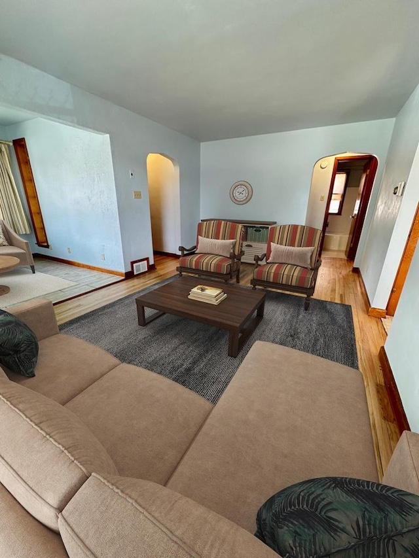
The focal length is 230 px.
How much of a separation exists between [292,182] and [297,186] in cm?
13

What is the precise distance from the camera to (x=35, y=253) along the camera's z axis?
5305mm

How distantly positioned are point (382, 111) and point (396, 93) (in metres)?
0.65

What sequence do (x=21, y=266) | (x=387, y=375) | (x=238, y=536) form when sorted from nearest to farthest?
1. (x=238, y=536)
2. (x=387, y=375)
3. (x=21, y=266)

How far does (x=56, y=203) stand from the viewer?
445 cm

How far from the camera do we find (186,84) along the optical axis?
2.69 m

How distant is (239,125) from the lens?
4074mm

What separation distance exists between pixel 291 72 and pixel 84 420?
3443mm

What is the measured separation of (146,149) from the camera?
395cm

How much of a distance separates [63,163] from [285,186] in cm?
416

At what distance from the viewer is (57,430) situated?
0.54 metres

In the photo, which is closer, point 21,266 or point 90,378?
point 90,378

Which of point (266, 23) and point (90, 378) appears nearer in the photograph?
point (90, 378)

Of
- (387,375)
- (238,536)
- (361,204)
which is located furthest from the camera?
(361,204)

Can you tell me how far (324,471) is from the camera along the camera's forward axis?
80 centimetres

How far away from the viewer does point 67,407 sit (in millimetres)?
1046

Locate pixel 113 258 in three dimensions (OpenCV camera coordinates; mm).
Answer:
(-1688, -357, 4043)

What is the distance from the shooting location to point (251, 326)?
249 centimetres

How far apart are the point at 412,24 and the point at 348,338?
2.64m

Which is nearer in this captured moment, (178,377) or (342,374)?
(342,374)

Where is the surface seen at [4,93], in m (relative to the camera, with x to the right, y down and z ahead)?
(-2.08, -1.88, 2.33)

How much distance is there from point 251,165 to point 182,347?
4.21 meters

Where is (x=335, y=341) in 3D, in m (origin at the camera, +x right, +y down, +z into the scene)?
(1.25, 0.62, 2.28)
